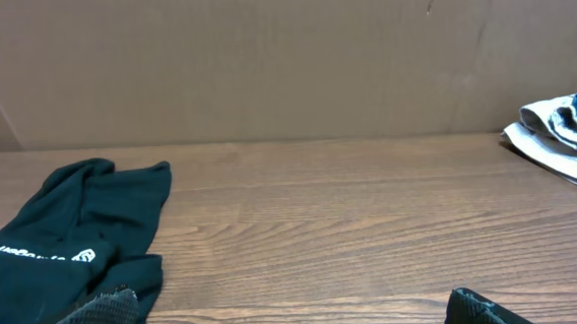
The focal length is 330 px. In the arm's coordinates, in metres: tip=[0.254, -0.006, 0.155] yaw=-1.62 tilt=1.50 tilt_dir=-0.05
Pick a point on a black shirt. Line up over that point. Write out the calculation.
Black shirt: pixel (62, 253)
Spot straight below the gripper: below the picture
Offset right in the picture ≈ -0.207 m
Offset up in the picture ≈ 0.157 m
Picture right, in the arm's axes = (cos(yaw), sin(yaw)) = (cos(-1.62), sin(-1.62)) = (-0.049, -0.999)
Picture up, in the arm's axes = (-sin(yaw), cos(yaw)) = (0.999, -0.049)
Move = offset right · picture right + offset up · picture up = -0.207 · (-0.049, -0.999) + 0.157 · (0.999, -0.049) = (0.167, 0.199) m
Target = tip + move = (0.254, -0.006) + (0.167, 0.199) = (0.421, 0.193) m
Distance to move = √(0.167² + 0.199²) = 0.260 m
Lined up before moving (within 0.02 m)? 0.260 ≥ 0.02, so no
